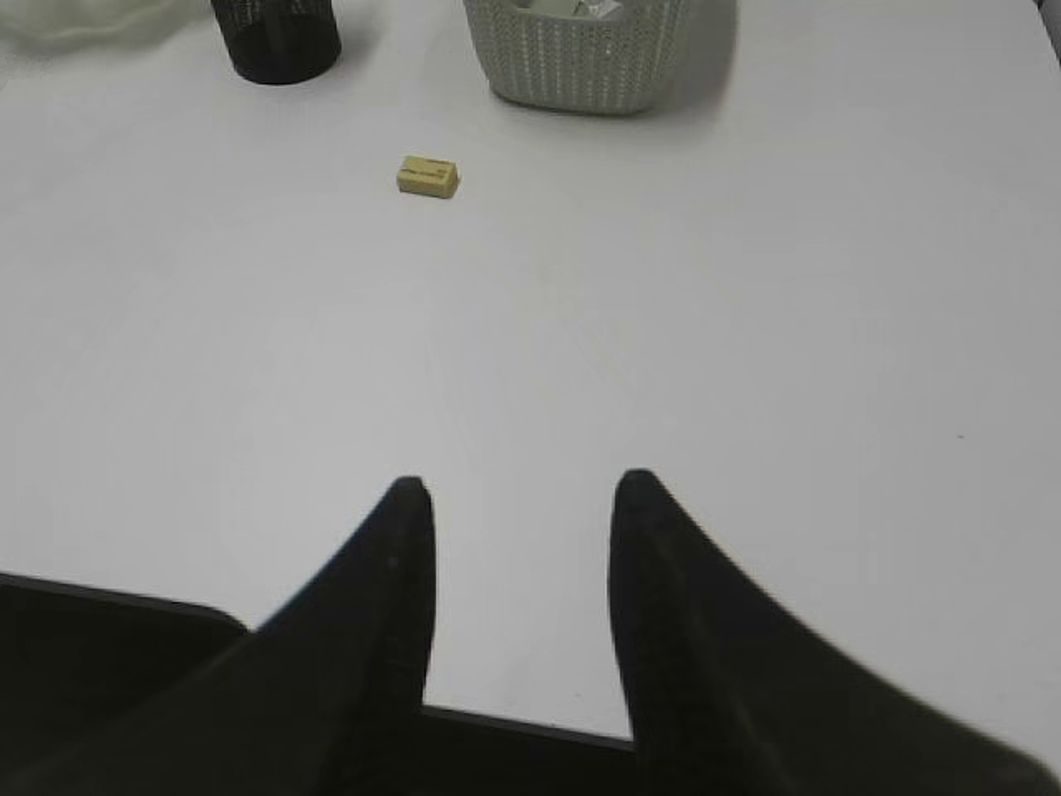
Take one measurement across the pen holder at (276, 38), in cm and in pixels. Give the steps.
Real span ≈ 7.5 cm
Edges: (226, 43), (340, 43)
Apparent span = 340 − 226 = 114 px
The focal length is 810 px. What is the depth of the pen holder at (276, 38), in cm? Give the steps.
Distance from the camera = focal length × real span / apparent span = 810 × 7.5 / 114 = 53.3 cm
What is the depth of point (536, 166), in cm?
50.4
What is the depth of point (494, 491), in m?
0.367
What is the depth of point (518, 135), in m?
0.523
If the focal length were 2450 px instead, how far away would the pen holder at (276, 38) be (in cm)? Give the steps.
Distance from the camera = focal length × real span / apparent span = 2450 × 7.5 / 114 = 161.2 cm
